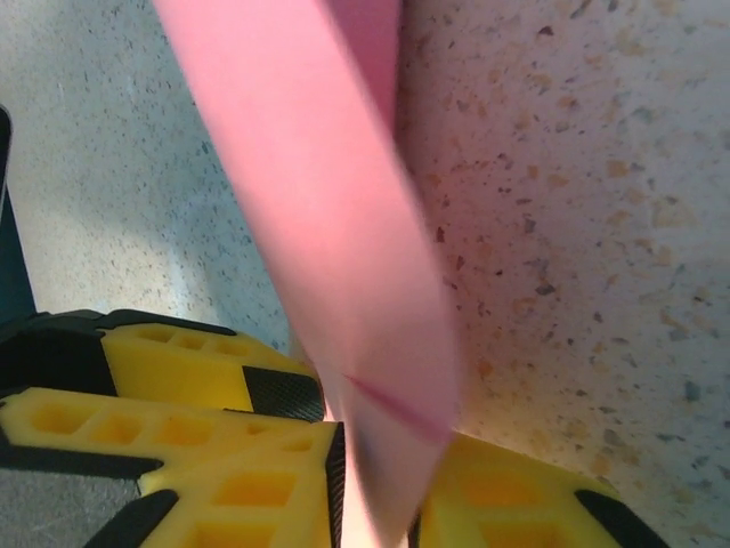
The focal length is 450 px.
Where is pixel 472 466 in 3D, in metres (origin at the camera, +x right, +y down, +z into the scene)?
(0.017, 0.030, 0.070)

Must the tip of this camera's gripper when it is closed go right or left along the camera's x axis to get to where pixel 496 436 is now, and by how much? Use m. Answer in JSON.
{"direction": "right", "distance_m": 0.026}

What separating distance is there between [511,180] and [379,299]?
3.5 cm

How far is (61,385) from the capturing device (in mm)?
123

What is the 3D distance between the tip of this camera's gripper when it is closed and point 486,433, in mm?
25

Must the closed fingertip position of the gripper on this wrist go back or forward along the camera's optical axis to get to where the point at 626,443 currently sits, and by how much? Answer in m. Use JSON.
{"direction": "back", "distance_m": 0.018}

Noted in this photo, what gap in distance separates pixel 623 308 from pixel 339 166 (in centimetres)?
5.8

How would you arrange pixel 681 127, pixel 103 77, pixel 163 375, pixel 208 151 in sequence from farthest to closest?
1. pixel 103 77
2. pixel 208 151
3. pixel 163 375
4. pixel 681 127

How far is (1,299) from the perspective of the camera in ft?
1.94

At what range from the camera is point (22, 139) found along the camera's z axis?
1.336 feet

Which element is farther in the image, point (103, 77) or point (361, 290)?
point (103, 77)

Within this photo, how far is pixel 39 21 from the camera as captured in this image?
11.02 inches

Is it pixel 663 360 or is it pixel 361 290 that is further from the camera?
pixel 361 290

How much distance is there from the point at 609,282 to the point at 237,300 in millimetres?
128

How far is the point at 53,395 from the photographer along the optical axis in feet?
0.29

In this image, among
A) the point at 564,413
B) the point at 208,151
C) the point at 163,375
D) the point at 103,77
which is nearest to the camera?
the point at 564,413

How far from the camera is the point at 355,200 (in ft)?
0.30

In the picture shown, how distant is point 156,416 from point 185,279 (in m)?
0.12

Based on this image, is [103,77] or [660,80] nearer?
[660,80]

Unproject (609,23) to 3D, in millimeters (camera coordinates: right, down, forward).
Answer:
(36, -37, 65)

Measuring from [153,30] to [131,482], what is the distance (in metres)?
0.17

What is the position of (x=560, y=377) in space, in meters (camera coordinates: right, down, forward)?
(0.036, 0.018, 0.081)

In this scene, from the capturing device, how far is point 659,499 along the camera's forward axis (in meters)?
0.07

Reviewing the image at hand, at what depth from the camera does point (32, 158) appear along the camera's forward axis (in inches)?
15.30

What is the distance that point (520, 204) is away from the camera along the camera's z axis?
0.08 meters

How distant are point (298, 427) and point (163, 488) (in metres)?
0.03

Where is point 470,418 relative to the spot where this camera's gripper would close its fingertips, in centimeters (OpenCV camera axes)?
(2.2, -0.4, 0.6)
